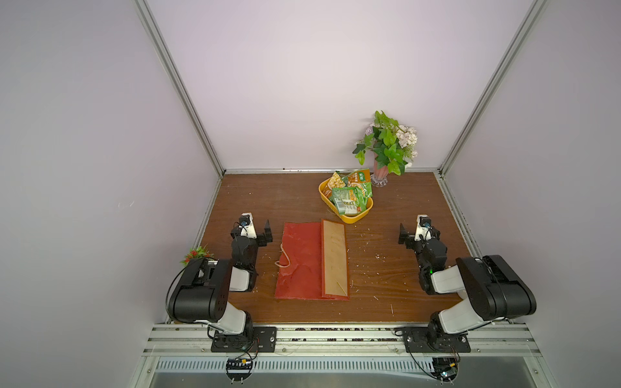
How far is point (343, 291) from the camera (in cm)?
83.2
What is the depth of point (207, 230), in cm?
103.1
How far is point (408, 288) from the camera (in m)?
0.853
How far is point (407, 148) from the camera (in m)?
0.969
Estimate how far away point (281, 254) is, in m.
0.911
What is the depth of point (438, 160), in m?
1.225
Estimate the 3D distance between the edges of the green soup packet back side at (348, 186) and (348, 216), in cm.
13.1
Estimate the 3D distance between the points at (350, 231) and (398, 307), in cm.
33.0
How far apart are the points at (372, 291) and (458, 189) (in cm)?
71.7
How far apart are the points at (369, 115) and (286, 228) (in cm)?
59.9
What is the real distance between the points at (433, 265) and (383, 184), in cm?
53.4
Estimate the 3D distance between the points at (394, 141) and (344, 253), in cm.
47.8
